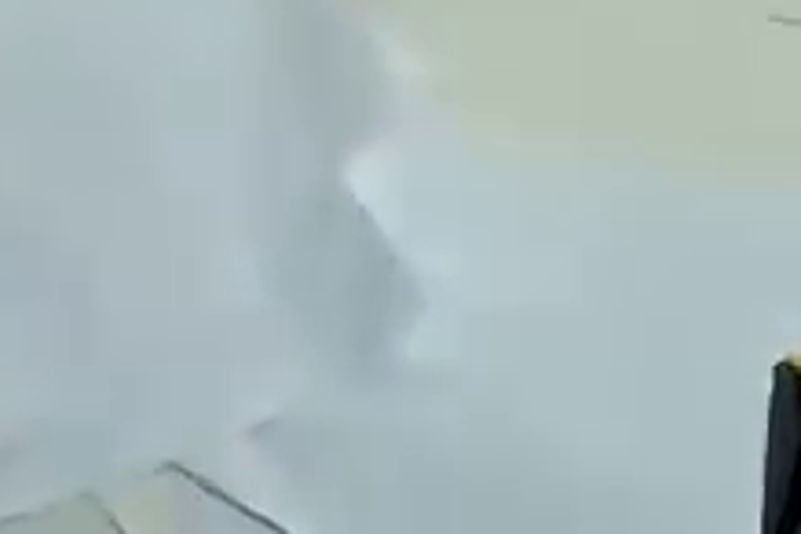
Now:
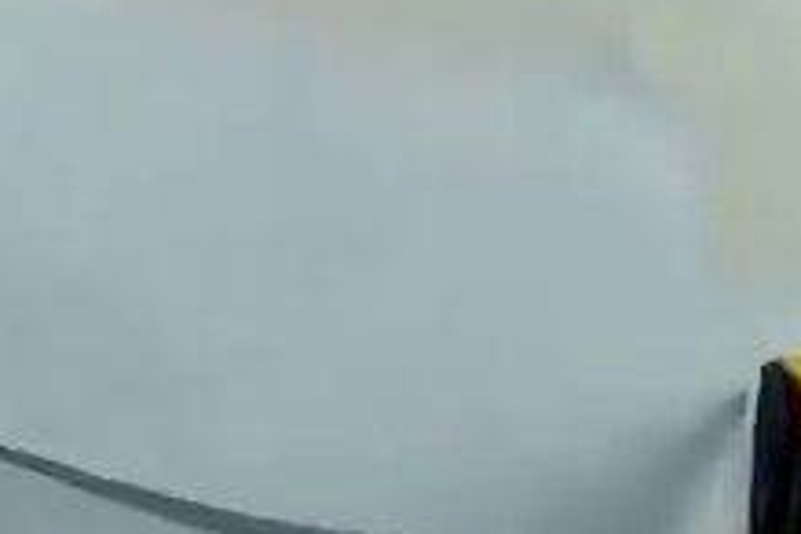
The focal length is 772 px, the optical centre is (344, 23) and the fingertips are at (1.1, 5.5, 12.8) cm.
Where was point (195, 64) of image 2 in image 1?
[663, 224]
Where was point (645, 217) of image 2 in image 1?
out of view
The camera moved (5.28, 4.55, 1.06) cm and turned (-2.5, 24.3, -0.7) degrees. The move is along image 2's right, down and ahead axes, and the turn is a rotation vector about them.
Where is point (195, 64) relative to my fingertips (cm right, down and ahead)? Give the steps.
Same point in image 1: (663, 224)
Lens distortion: too large to triangulate
Estimated depth ≈ 26.7 cm
Right of the camera = (x - centre x) · depth / focal length = (195 - 344) · 26.7 / 772 = -5.2 cm
Down from the camera = (y - centre y) · depth / focal length = (64 - 23) · 26.7 / 772 = 1.4 cm
Offset = (right, down, depth) - fingertips = (-5.2, 1.4, 26.7) - (1.1, 5.5, 12.8) = (-6.3, -4.1, 13.9) cm
Between the fingers? no
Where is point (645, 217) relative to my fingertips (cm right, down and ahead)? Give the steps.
Same point in image 1: out of view, so can't triangulate
Estimated depth ≈ 18.3 cm
Right of the camera ≈ 7.7 cm
Down from the camera ≈ 5.0 cm
Offset = (right, down, depth) - fingertips = (7.7, 5.0, 18.3) - (1.1, 5.5, 12.8) = (6.6, -0.5, 5.5) cm
Between the fingers? no
